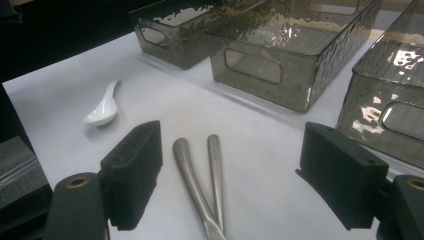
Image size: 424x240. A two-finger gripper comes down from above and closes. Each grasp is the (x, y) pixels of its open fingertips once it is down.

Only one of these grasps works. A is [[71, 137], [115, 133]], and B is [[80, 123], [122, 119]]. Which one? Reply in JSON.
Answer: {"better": "B", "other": "misses"}

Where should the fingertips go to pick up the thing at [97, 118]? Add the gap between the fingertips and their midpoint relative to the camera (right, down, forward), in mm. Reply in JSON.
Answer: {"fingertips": [[83, 116], [126, 120]], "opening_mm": 73, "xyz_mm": [-150, -2, 303]}

